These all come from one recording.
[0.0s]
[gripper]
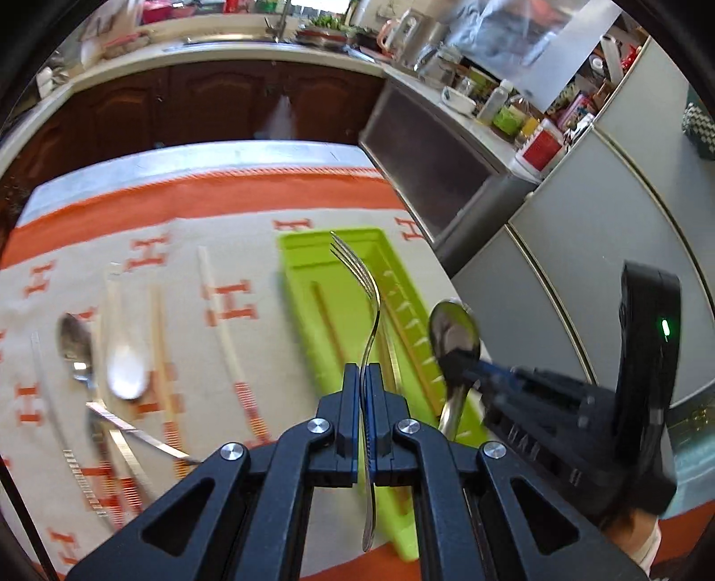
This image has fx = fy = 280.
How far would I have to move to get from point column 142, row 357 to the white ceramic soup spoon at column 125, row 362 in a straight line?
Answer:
I'd say 2 cm.
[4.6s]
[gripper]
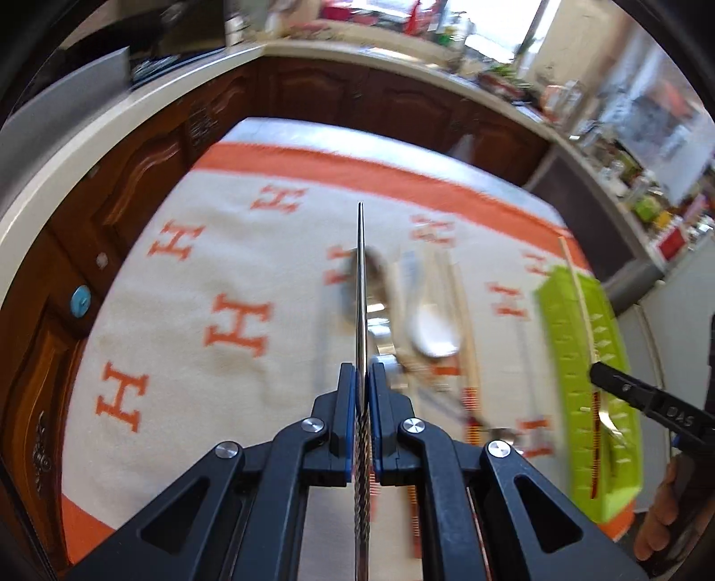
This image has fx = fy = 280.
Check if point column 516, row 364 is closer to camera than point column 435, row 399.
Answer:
Nope
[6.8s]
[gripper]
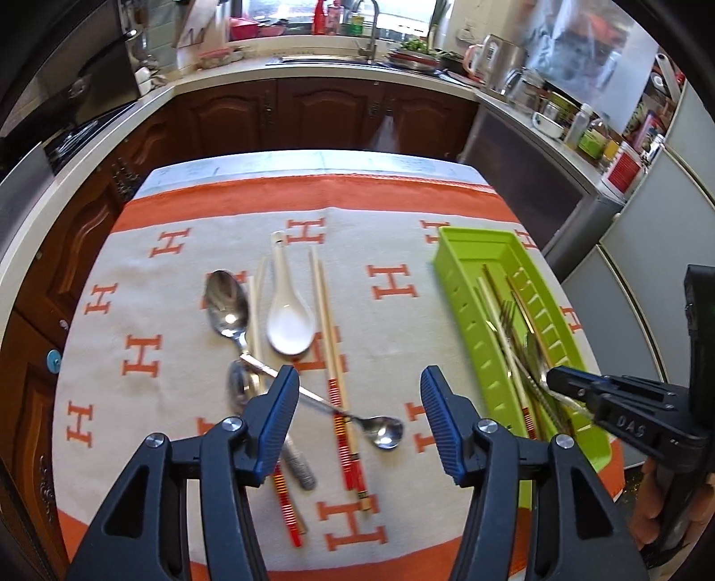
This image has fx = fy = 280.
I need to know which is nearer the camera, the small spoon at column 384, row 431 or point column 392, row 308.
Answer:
Should be the small spoon at column 384, row 431.
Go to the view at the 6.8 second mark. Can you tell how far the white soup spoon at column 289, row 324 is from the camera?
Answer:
That's 24 cm.
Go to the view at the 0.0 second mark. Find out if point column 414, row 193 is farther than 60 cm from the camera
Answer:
Yep
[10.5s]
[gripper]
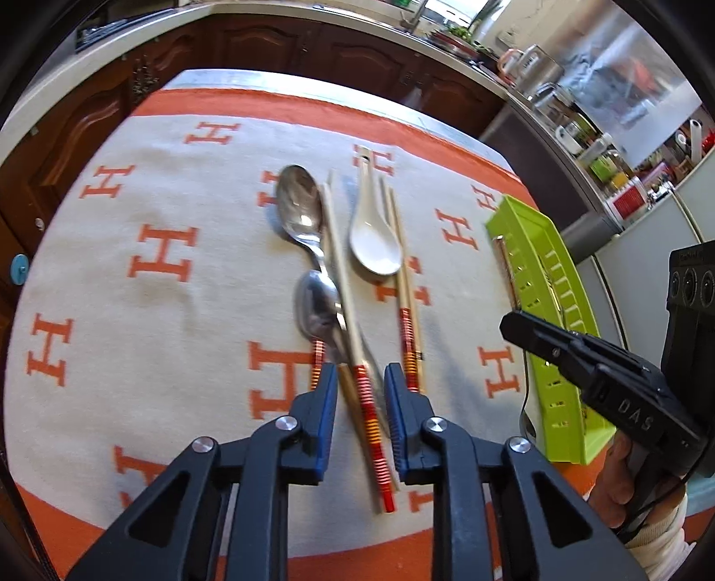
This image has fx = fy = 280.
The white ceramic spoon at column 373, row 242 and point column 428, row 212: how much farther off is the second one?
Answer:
Roughly 5 cm.
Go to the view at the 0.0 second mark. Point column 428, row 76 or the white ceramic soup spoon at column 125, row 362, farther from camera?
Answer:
Point column 428, row 76 is more distant.
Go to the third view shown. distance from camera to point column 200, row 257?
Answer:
Depth: 27 cm.
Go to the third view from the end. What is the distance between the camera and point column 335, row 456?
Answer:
Somewhere near 7 cm.
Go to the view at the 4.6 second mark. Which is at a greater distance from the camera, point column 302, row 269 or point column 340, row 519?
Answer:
My answer is point column 302, row 269.
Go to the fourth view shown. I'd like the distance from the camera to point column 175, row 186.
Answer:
Depth: 17 cm.
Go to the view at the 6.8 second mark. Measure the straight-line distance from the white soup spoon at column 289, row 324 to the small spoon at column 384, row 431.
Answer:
Straight line: 12 cm.
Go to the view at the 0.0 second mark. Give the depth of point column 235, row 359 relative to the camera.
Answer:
Roughly 22 cm from the viewpoint.
